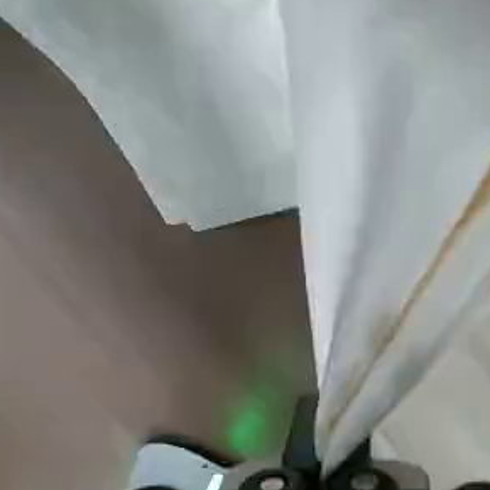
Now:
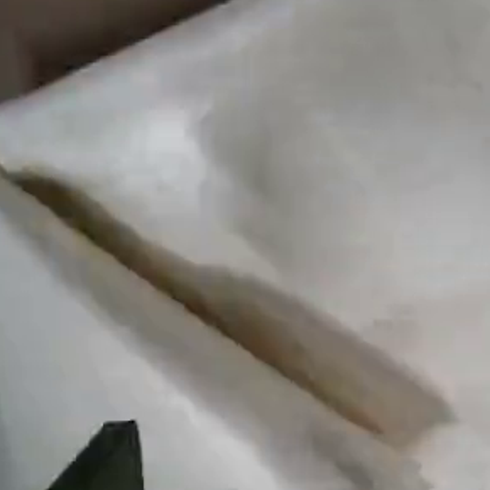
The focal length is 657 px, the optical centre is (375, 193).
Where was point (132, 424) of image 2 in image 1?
on the gripper
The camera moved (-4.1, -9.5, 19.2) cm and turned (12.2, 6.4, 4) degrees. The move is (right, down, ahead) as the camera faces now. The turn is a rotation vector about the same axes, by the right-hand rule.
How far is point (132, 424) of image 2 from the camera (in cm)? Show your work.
Same point in image 1: it moves with the camera, so can't triangulate
Depth by eye ≈ 13.9 cm
